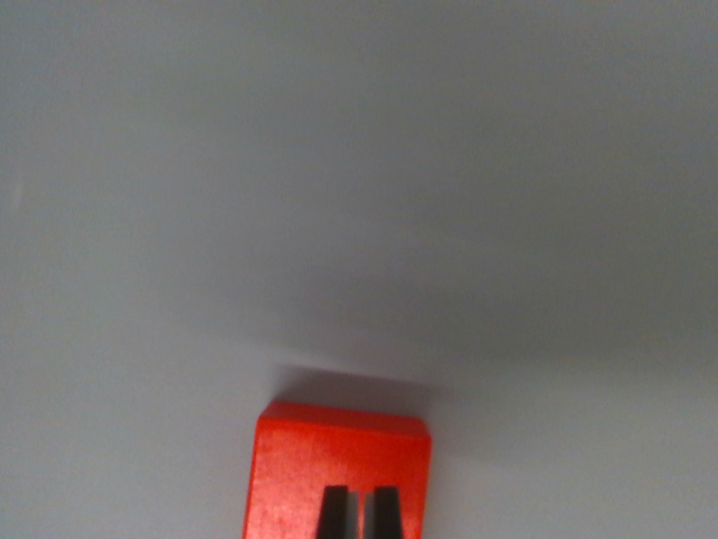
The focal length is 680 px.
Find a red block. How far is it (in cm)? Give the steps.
Pixel: (310, 448)
Edges: (252, 469), (425, 489)
Size in pixels = √((425 - 252)² + (489 - 469)²) = 174 px
Real size ≈ 4.3 cm
Depth = focal length · real size / size in pixels = 680 · 4.3 / 174 = 16.8 cm
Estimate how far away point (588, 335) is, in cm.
19.1
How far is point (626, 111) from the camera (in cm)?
18.9
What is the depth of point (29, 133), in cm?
19.0
